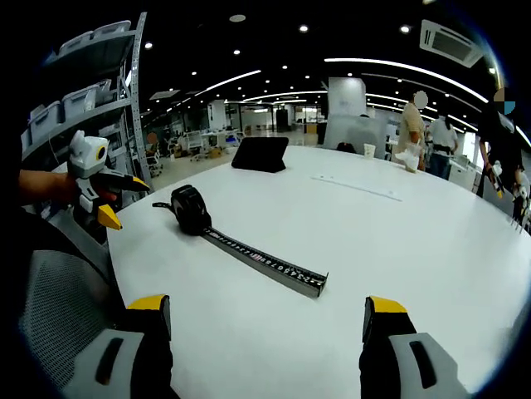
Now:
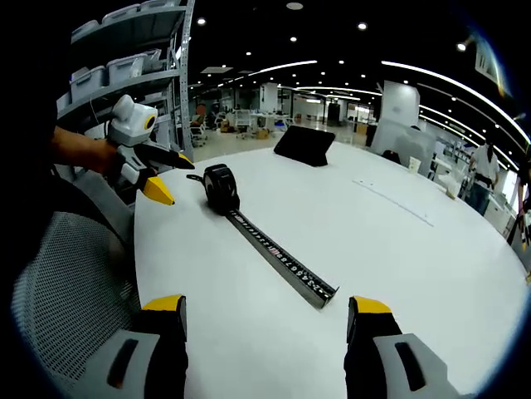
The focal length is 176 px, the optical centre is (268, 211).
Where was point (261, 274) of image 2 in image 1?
[250, 281]
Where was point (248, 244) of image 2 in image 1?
[228, 256]
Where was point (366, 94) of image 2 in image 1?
[312, 94]
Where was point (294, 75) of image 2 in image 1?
[239, 88]
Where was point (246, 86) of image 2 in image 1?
[194, 107]
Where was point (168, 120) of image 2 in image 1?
[123, 153]
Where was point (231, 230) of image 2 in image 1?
[208, 247]
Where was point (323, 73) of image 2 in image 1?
[267, 81]
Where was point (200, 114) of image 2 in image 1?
[152, 142]
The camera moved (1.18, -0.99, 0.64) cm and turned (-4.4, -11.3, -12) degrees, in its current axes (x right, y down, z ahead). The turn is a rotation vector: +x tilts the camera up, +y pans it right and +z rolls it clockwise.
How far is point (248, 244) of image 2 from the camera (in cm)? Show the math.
Match in image 1: (228, 256)
Lens distortion: small
With the camera's turn undone = (228, 256) rotated by (4.4, 11.3, 12) degrees = (257, 236)
Parallax in x = 257 - 248 = 9 px, too small to triangulate
Depth: about 26.6 cm
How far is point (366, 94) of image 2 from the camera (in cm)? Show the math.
Match in image 1: (312, 94)
Lens distortion: too large to triangulate
Depth: about 399.0 cm
